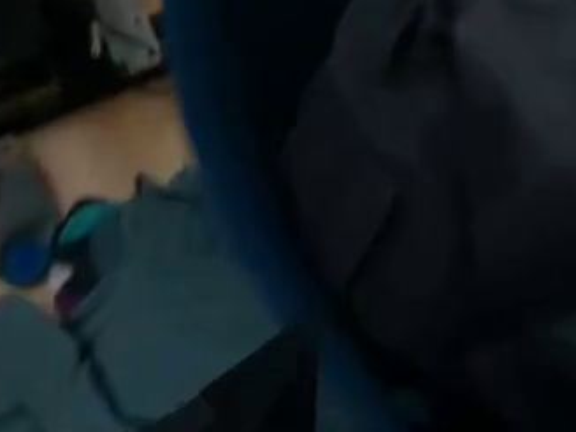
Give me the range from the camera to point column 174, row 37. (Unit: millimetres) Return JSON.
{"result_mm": 294}
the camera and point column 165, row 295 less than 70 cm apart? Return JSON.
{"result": true}
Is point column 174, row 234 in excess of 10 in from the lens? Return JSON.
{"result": true}
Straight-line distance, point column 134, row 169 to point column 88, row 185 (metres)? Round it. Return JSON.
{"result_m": 0.05}
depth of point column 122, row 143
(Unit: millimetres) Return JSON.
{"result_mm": 622}
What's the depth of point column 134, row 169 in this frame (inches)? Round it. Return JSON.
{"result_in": 24}
